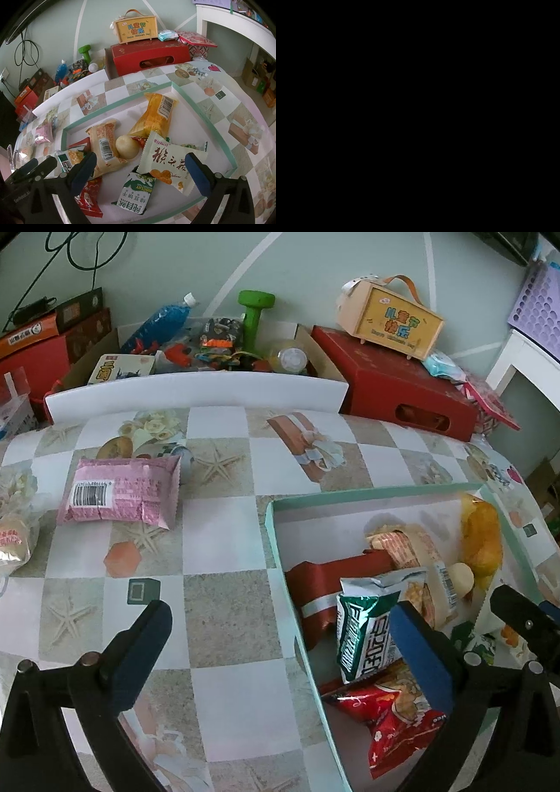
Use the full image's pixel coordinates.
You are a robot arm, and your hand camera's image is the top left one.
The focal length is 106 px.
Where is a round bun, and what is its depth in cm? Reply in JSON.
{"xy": [126, 146], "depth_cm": 15.7}
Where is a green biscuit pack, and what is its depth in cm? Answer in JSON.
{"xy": [136, 194], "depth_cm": 12.3}
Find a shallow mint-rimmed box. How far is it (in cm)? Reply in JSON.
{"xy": [197, 112], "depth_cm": 18.9}
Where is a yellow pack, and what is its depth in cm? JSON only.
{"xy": [155, 115], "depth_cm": 16.6}
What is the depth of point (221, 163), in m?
0.14
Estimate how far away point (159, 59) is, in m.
0.38
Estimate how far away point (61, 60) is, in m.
0.43
